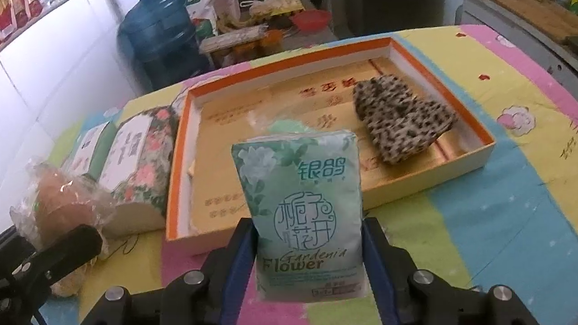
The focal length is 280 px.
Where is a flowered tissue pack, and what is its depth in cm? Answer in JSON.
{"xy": [301, 182], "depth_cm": 10.4}
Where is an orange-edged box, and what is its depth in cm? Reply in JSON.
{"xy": [289, 95], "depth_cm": 35.1}
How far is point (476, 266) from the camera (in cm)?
17.6
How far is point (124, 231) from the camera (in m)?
0.235
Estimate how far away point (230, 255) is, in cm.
9.1
